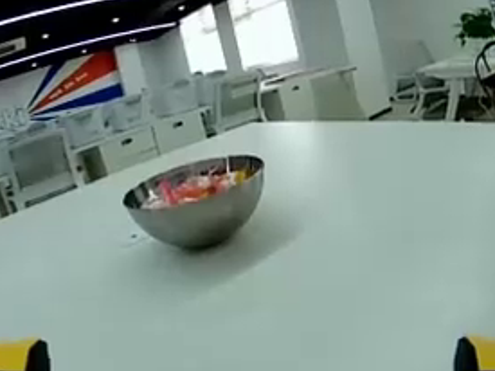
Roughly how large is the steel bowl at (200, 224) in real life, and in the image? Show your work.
True span ≈ 16.8 cm
Edges: (135, 220), (262, 189)
Apparent span = √((262 - 135)² + (220 - 189)²) = 131 px
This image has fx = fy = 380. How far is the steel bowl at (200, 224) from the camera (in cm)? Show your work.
Distance = focal length · true span / apparent span = 380 · 16.8 / 131 = 48.7 cm
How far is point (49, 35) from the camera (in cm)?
569.8
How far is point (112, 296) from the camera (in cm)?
43.0
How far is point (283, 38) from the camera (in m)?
5.62
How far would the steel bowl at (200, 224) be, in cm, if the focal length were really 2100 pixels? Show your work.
Distance = focal length · true span / apparent span = 2100 · 16.8 / 131 = 269.3 cm
